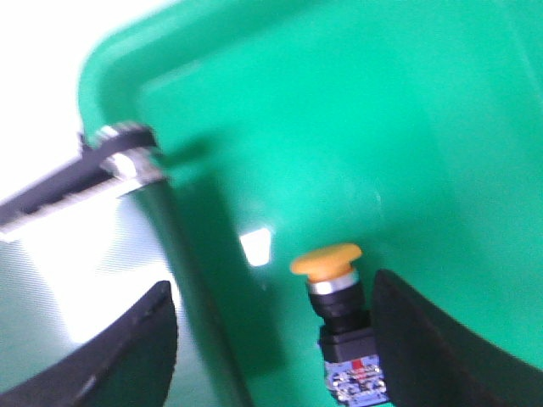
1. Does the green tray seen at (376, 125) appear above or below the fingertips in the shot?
above
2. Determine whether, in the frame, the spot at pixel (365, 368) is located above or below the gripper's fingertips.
below
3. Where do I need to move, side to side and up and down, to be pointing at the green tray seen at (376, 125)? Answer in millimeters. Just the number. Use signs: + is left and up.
-57, 24
